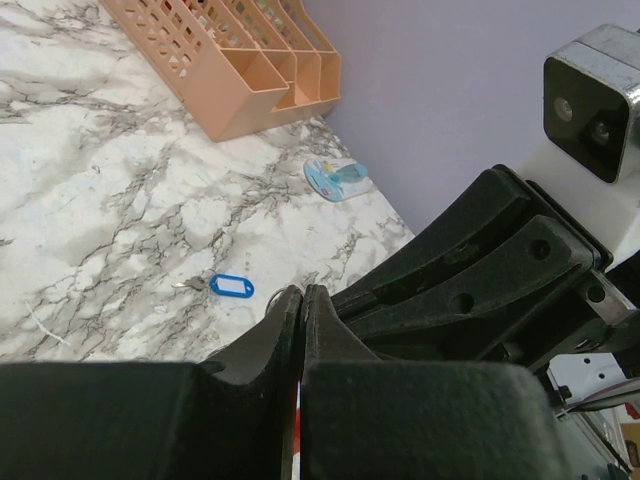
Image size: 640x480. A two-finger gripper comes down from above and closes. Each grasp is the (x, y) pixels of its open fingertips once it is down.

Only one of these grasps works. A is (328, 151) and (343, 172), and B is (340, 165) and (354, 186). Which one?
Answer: B

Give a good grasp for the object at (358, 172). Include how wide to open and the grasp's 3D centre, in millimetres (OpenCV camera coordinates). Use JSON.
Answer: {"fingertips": [[341, 164], [353, 186]], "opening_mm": 45, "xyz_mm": [40, -118, 665]}

